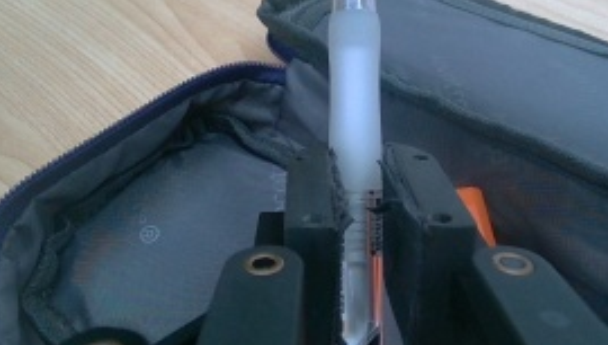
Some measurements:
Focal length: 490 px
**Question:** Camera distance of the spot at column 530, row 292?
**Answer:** ~0.06 m

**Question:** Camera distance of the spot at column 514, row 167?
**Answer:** ~0.15 m

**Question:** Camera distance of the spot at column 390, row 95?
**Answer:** ~0.17 m

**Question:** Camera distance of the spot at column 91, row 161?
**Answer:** ~0.15 m

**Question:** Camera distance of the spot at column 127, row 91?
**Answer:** ~0.23 m

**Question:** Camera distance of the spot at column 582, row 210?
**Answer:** ~0.14 m

